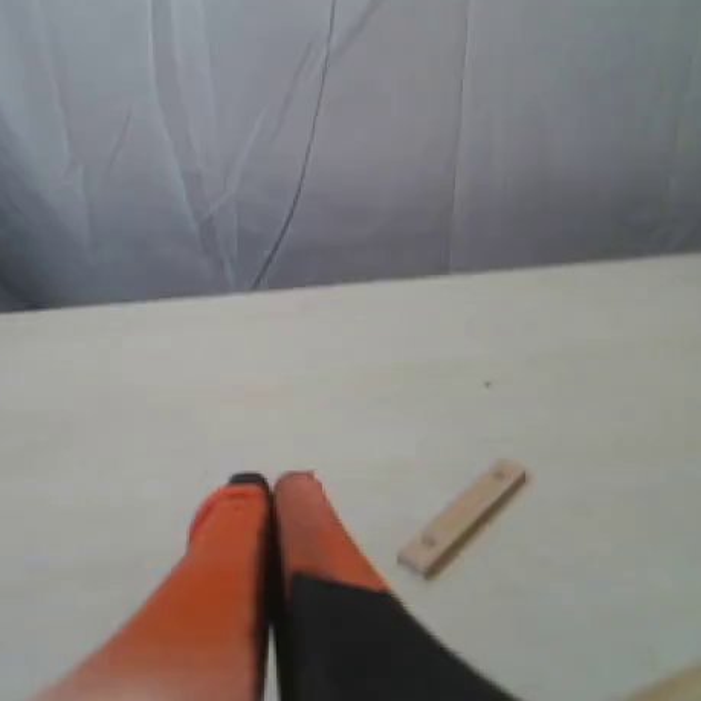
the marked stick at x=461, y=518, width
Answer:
About 0.9 inches
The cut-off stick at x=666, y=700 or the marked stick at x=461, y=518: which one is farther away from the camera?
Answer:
The marked stick
